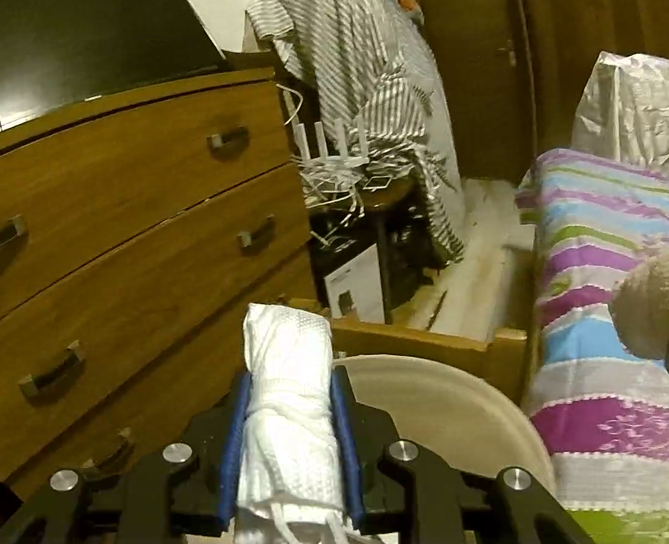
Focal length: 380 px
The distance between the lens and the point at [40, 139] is 322 mm.
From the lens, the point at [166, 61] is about 689 mm away.
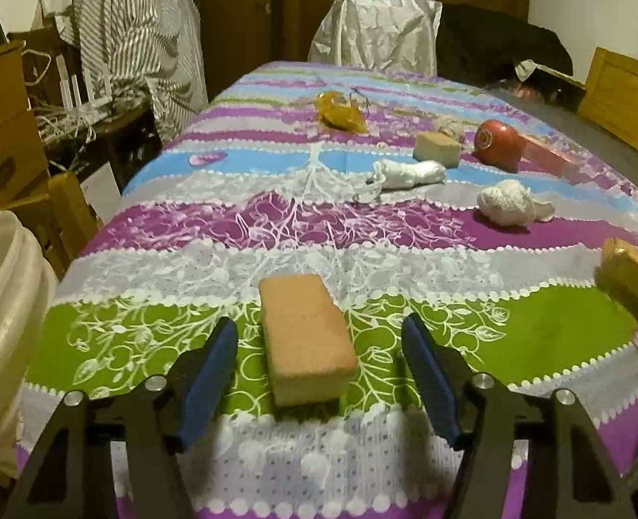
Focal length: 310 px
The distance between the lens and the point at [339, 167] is 288 mm.
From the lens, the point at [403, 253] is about 192 mm away.
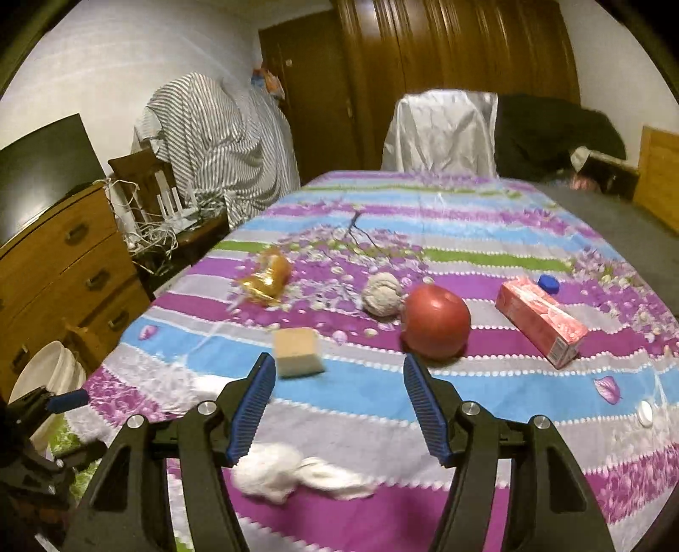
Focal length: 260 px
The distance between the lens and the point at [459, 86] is 1244 mm.
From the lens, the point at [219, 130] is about 1112 mm away.
